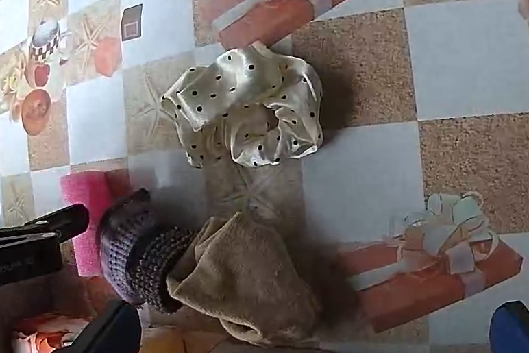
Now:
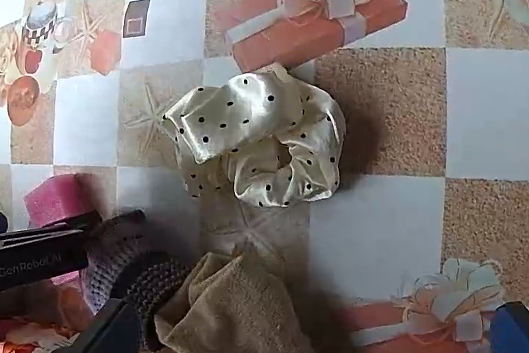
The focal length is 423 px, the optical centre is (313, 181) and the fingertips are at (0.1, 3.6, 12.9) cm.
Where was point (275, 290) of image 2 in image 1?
[270, 240]
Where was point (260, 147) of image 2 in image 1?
[249, 113]
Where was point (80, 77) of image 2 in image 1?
[87, 82]
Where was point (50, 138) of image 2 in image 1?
[65, 141]
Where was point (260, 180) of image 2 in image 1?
[253, 143]
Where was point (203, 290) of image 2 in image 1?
[206, 247]
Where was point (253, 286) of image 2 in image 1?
[250, 238]
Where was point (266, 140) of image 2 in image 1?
[253, 106]
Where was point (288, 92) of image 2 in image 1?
[268, 62]
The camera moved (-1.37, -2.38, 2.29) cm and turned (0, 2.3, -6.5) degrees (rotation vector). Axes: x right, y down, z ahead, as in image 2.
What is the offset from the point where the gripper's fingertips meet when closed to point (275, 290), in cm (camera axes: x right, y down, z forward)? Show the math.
Match in image 1: (270, 240)
Lens distortion: small
Corrected for the turn = (270, 240) rotated by (0, -2.3, 6.5) degrees = (246, 234)
Shift in y = 234 − 290 = -56 px
Pixels from centre = 234 − 181 = 53 px
Depth = (focal length × move down − pixels from centre × move ahead) / shift = (423 × (-2.38) − 53 × 2.29) / (-56) = (-1006.74 − 121.37) / (-56) = -1128.11 / (-56) = 20.1 cm
Right of the camera = (x − centre x) × depth / focal length = (275 − 313) × 20.1 / 423 = -1.8 cm
Down from the camera = (y − centre y) × depth / focal length = (290 − 181) × 20.1 / 423 = 5.2 cm
From the fingertips = (right, down, depth) − fingertips = (-1.8, 5.2, 20.1) − (0.1, 3.6, 12.9) = (-1.9, 1.6, 7.2) cm
If I closed now, would that point be between the fingertips? no
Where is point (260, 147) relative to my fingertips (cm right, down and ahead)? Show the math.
Match in image 1: (249, 113)
Lens distortion: small
Corrected for the turn = (249, 113) rotated by (0, -2.3, 6.5) degrees = (240, 105)
Shift in y = 105 − 147 = -42 px
Pixels from centre = 105 − 181 = -76 px
Depth = (focal length × move down − pixels from centre × move ahead) / shift = (423 × (-2.38) − (-76) × 2.29) / (-42) = (-1006.74 − (-174.04)) / (-42) = -832.7 / (-42) = 19.8 cm
Right of the camera = (x − centre x) × depth / focal length = (260 − 313) × 19.8 / 423 = -2.5 cm
Down from the camera = (y − centre y) × depth / focal length = (147 − 181) × 19.8 / 423 = -1.6 cm
From the fingertips = (right, down, depth) − fingertips = (-2.5, -1.6, 19.8) − (0.1, 3.6, 12.9) = (-2.6, -5.2, 6.9) cm
If I closed now, would that point be between the fingertips? no
